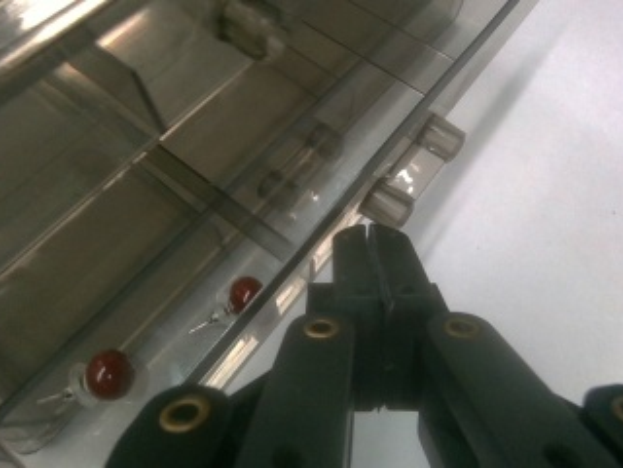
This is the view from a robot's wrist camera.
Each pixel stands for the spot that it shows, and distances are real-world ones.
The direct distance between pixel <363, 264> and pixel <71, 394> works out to 8.8 centimetres.
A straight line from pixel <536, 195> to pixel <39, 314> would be 17.9 centimetres long.
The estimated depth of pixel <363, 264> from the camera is 8.6 centimetres.
